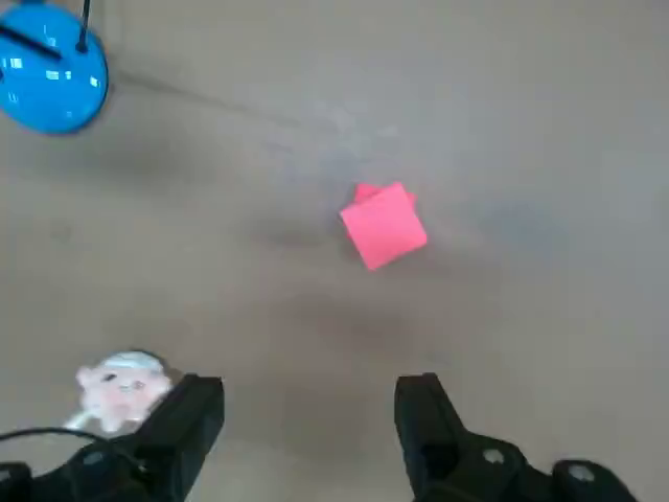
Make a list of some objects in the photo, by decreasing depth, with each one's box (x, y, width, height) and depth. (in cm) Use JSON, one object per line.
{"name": "pink pig figurine", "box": [64, 351, 107, 82], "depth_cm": 48.2}
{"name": "blue round object", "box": [0, 4, 109, 130], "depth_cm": 45.5}
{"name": "pink sticky note", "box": [354, 183, 62, 23], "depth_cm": 44.9}
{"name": "pink sticky note", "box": [340, 183, 88, 87], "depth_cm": 36.1}

